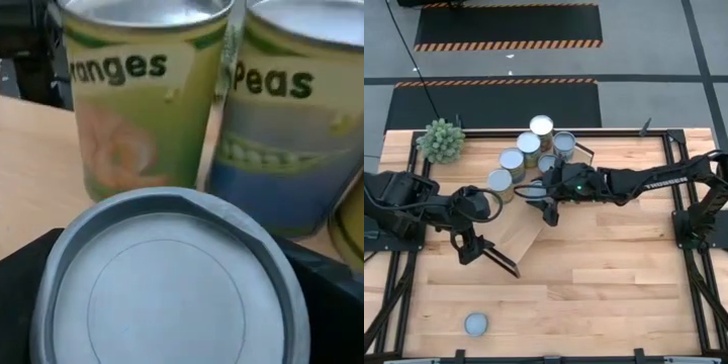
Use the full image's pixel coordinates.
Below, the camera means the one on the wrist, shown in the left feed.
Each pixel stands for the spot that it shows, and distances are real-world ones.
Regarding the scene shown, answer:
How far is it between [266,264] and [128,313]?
0.118 feet

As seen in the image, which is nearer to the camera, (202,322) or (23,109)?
(202,322)

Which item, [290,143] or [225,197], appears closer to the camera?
[290,143]

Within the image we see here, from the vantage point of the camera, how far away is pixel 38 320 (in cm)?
6.8

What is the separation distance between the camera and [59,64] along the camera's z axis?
0.434 meters

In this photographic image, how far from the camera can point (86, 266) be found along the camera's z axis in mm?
78

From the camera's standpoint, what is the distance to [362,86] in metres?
0.111

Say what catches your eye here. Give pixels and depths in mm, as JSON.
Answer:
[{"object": "can", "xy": [169, 275], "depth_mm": 80}]

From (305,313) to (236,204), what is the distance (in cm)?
8.8

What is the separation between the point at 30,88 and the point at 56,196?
31.4 centimetres

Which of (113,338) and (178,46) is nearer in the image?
(113,338)

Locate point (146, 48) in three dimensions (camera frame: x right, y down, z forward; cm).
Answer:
(-1.2, -4.5, 10.8)

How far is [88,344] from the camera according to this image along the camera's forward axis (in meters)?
0.068

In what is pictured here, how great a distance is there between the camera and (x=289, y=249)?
0.093 m

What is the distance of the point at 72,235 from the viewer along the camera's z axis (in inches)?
3.09

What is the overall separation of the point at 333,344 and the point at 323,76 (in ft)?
0.256

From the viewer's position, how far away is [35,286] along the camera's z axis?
0.237 ft

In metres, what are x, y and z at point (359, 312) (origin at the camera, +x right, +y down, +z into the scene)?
(0.033, 0.024, 0.066)
